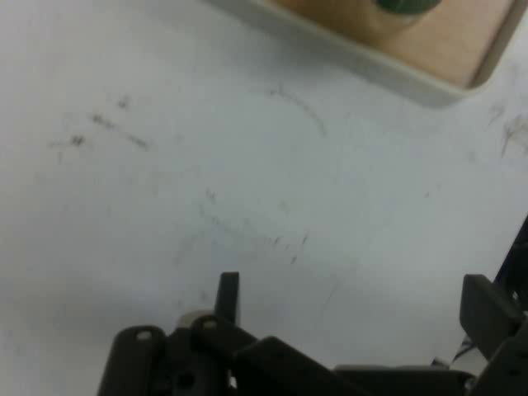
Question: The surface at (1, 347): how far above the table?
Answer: 0 mm

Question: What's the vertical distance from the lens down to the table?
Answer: 373 mm

